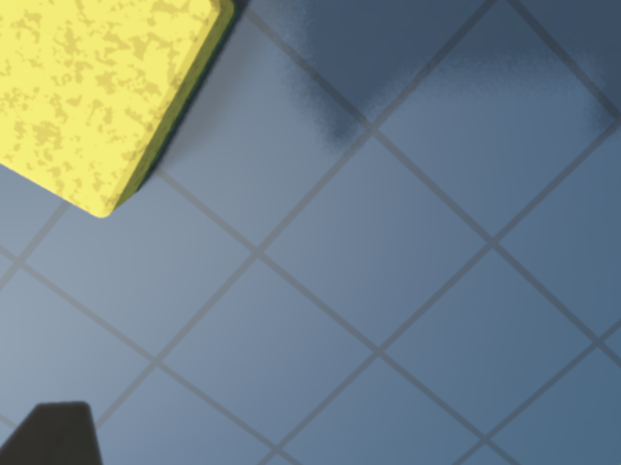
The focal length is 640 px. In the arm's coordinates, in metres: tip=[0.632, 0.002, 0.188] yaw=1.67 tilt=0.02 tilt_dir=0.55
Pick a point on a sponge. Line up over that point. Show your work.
Sponge: at (80, 63)
Going straight down, the gripper lands at: (356, 205)
Gap right in the picture ≈ -0.073 m
Gap up in the picture ≈ 0.053 m
Picture right, in the arm's axes = (cos(yaw), sin(yaw)) = (cos(1.67), sin(1.67)) = (-0.099, 0.995)
Picture up, in the arm's axes = (-sin(yaw), cos(yaw)) = (-0.995, -0.099)
Move = gap right × picture right + gap up × picture up = -0.073 × (-0.099, 0.995) + 0.053 × (-0.995, -0.099) = (-0.046, -0.078) m
Goal = tip + move = (0.632, 0.002) + (-0.046, -0.078) = (0.586, -0.076) m
Distance to move = √((-0.046)² + (-0.078)²) = 0.091 m
Lined up before the move (within 0.02 m)? 0.091 ≥ 0.02, so no
